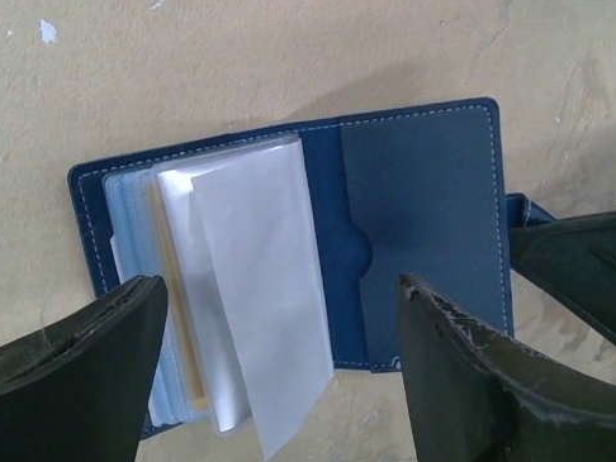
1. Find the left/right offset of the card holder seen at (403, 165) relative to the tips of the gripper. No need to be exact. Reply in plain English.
The TCP must translate sideways to align with the card holder seen at (403, 165), by 43 millimeters right.
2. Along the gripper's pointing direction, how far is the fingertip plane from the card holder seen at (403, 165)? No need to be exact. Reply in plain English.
The card holder seen at (403, 165) lies ahead of the gripper tips, along the gripper axis, by 60 millimeters.
